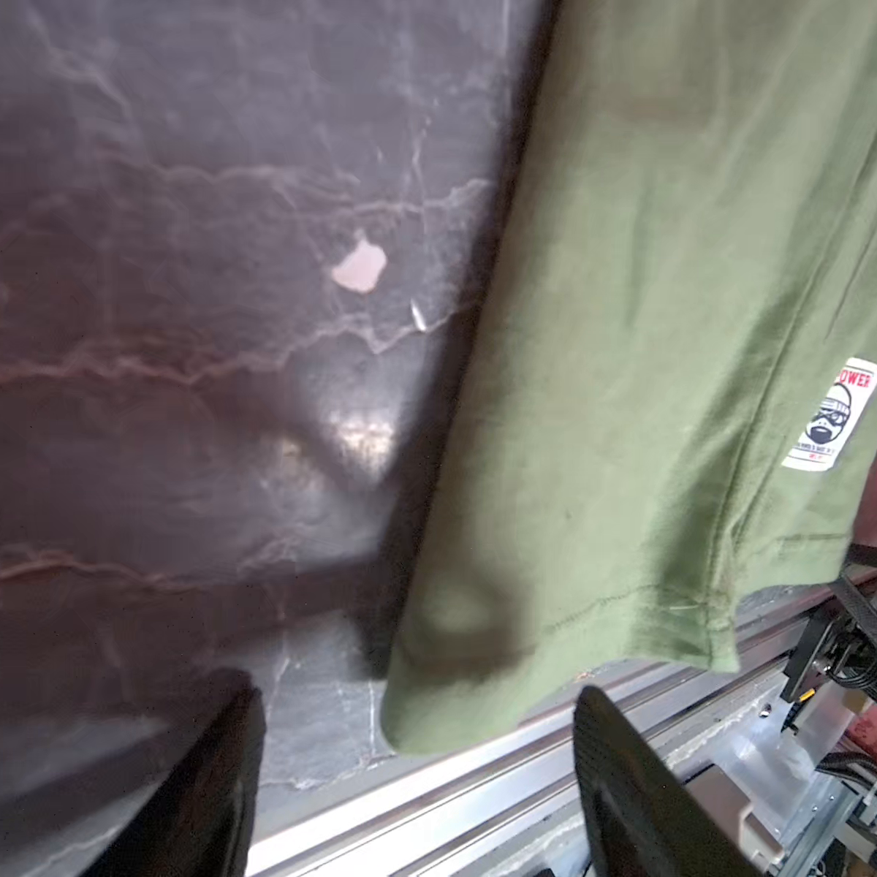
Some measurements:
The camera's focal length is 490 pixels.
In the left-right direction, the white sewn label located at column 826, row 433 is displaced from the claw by 6 inches right.
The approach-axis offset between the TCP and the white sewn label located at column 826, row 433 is 4 inches.
